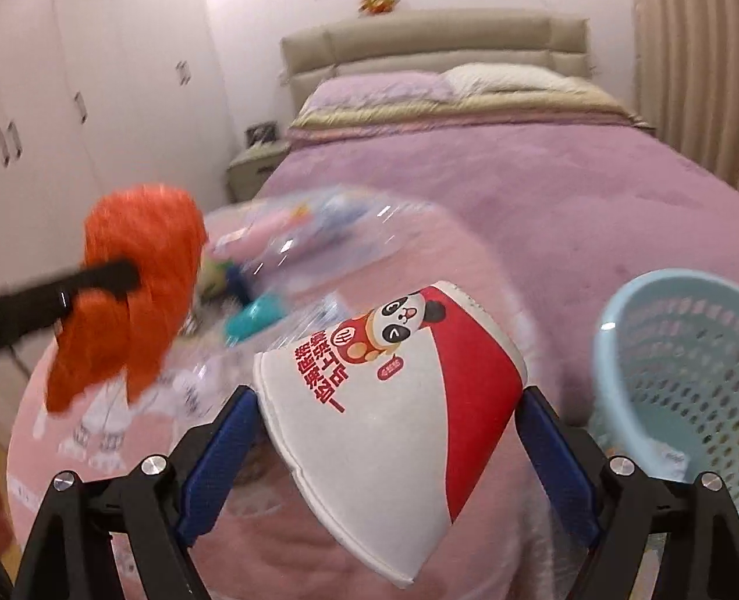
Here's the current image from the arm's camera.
[request] How far off is the surface at 212,94 from whoever took this picture, in feet?
[reply] 6.2
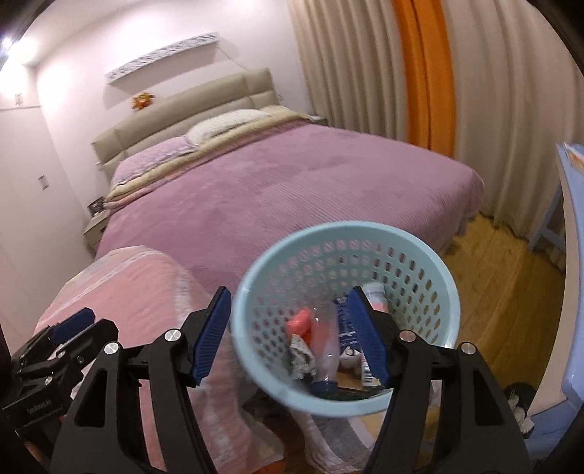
[request] How far off is the surface at 287,135 from whoever took this picture, in feet?
[reply] 5.0
